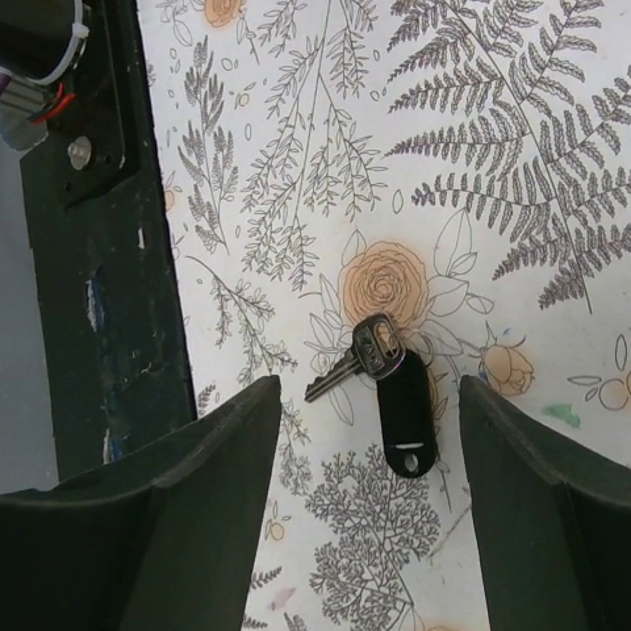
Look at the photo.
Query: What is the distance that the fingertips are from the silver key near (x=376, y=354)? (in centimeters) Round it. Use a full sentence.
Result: The silver key near (x=376, y=354) is located 5 cm from the end effector's fingertips.
